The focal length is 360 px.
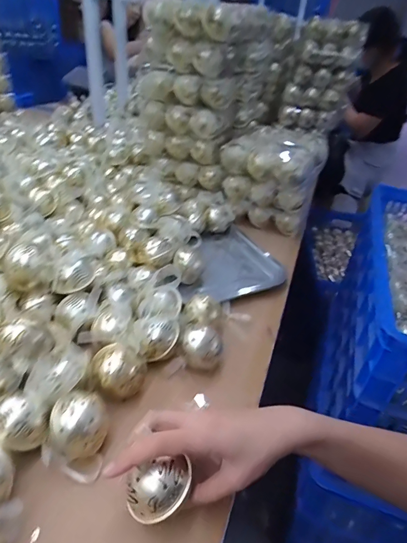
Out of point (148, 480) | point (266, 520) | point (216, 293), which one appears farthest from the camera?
point (266, 520)

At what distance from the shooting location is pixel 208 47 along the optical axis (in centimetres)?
65.7

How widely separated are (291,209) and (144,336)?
44.3 centimetres

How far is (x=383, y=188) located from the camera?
1.010 meters

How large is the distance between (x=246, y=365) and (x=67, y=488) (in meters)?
0.247

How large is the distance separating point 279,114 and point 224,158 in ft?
1.852

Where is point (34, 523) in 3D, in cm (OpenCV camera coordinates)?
(-14.3, 21.3, 30.5)

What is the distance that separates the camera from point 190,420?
1.017 ft

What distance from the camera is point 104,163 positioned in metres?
0.879

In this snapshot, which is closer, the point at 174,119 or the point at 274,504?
the point at 174,119

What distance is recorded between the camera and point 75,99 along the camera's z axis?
1567mm

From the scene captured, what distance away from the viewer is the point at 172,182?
0.833m

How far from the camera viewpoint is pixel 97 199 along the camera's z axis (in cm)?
74.6

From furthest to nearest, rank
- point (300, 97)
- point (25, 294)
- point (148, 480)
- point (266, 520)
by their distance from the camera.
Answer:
point (300, 97)
point (266, 520)
point (25, 294)
point (148, 480)

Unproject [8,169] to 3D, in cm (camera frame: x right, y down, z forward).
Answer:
(-35.9, -18.8, 66.6)

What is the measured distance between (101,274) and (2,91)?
105.5cm

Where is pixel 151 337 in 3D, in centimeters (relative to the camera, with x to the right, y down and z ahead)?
(-6.3, 8.0, 43.6)

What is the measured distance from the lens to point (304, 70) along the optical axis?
3.775ft

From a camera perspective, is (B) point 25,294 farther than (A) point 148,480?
Yes

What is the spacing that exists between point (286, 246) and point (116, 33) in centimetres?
111.2

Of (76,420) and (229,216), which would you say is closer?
(76,420)

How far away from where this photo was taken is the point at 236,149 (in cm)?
70.6

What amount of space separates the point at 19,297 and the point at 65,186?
1.011 feet
